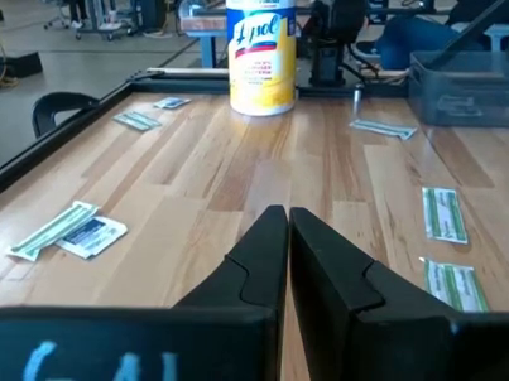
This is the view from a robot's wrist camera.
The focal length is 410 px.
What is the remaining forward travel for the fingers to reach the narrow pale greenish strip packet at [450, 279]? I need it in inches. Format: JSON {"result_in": 6.8}
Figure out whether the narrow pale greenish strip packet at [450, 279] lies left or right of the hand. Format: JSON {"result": "right"}
